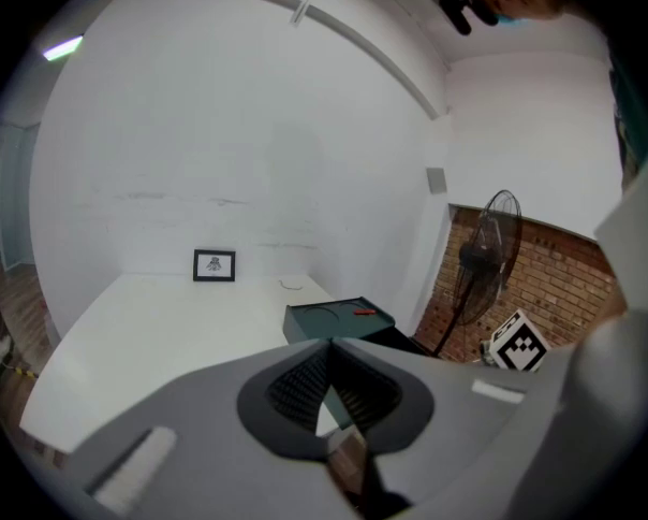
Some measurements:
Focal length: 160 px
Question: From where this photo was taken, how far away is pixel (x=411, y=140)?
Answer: ~88.9 cm

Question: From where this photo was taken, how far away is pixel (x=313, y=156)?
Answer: ~61.6 cm

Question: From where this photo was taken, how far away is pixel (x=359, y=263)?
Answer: ~94.6 cm

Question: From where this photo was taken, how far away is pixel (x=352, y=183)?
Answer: ~75.6 cm

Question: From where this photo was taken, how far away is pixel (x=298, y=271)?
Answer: ~74.5 cm

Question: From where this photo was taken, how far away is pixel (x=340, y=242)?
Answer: ~82.4 cm

